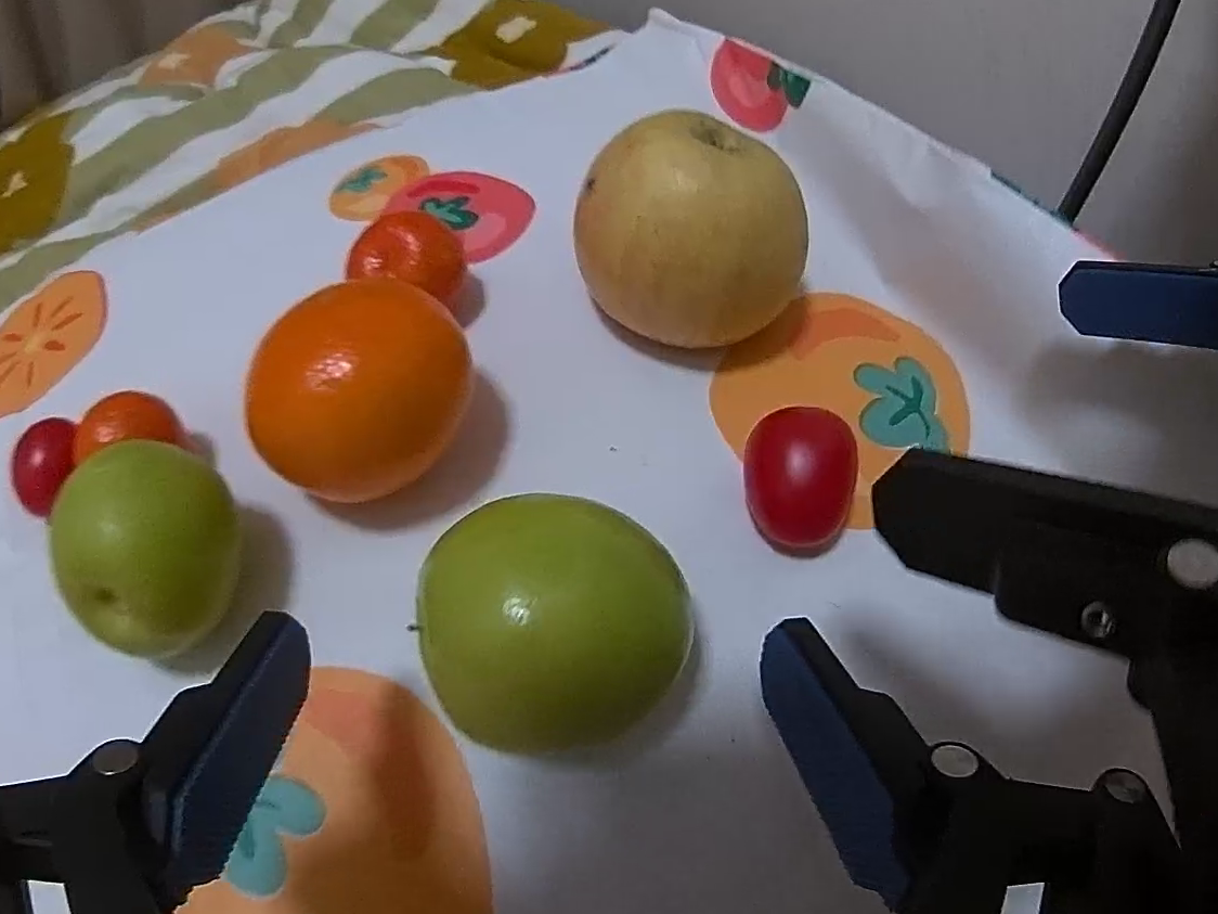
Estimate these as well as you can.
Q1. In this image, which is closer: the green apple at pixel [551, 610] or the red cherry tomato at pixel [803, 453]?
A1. the green apple

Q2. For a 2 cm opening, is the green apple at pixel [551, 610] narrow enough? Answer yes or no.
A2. no

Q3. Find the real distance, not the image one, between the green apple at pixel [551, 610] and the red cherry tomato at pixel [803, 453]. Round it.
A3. roughly 8 cm

